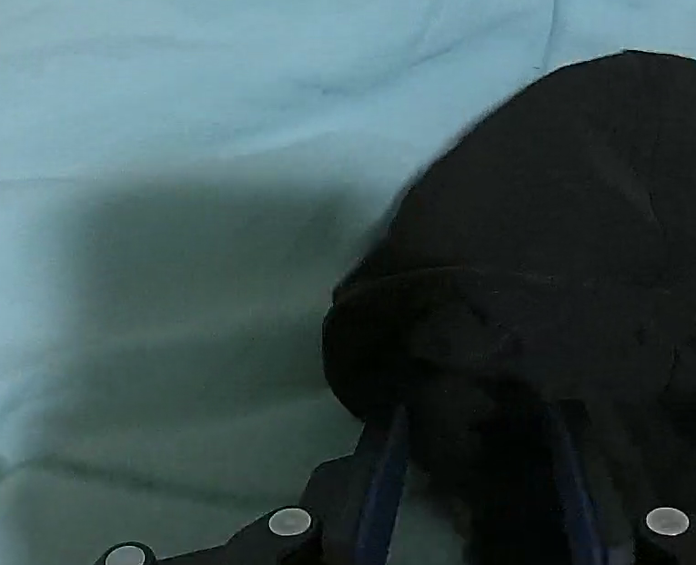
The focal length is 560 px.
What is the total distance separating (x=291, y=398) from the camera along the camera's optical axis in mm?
144

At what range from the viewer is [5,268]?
0.447 ft

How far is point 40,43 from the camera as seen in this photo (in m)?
0.160

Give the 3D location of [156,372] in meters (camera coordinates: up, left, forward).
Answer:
(-0.023, 0.050, 0.138)

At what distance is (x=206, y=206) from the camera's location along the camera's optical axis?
0.496ft

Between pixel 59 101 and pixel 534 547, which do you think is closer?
pixel 534 547

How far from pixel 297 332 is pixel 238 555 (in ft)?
0.259

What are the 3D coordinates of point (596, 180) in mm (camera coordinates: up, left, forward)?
(31, -73, 153)

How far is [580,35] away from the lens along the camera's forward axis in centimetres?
19.0

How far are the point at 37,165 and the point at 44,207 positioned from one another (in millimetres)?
14

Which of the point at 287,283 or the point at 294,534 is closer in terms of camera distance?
the point at 294,534

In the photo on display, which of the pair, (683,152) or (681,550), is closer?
(681,550)

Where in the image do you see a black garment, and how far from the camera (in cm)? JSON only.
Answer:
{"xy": [688, 264], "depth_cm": 14.9}

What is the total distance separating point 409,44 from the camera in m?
0.175

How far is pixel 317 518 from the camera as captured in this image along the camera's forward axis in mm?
82

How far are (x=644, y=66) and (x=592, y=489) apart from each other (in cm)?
16.1

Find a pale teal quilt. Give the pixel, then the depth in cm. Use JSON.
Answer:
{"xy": [85, 27], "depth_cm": 16.4}

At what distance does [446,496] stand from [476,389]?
0.120 feet

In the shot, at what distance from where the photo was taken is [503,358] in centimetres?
12.0
